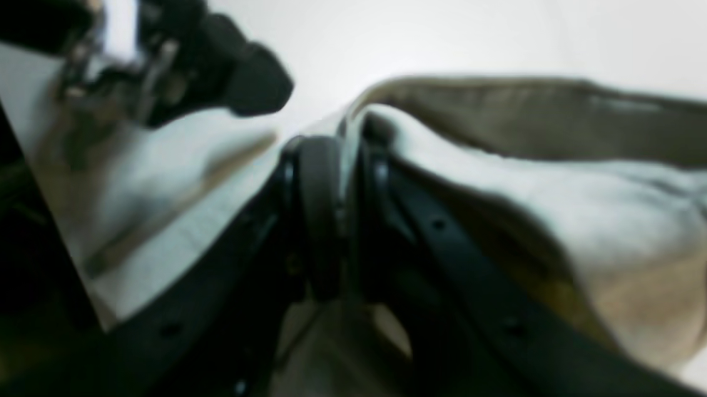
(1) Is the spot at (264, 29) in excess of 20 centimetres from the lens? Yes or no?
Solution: Yes
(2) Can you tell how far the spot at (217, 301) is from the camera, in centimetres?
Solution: Estimated at 6.3 centimetres.
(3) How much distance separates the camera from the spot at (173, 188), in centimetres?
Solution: Depth: 22.7 centimetres.
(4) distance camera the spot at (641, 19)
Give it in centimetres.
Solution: The depth is 32.2 centimetres.
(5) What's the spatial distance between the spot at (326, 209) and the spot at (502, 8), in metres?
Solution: Close to 0.289 metres.
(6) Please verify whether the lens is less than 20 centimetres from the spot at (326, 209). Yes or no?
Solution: Yes
